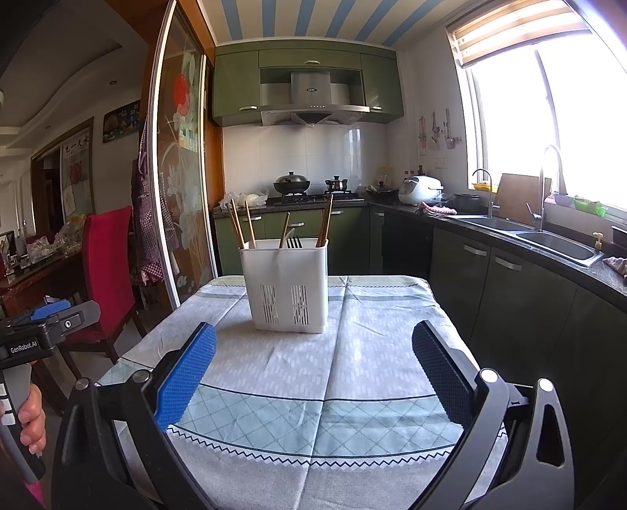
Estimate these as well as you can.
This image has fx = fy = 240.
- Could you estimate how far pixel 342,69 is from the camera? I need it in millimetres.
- 1708 millimetres
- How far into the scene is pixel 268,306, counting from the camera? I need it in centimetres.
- 41 centimetres
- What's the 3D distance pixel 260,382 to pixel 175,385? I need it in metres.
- 0.27 metres
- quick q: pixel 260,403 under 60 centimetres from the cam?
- yes
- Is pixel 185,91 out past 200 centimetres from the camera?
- no
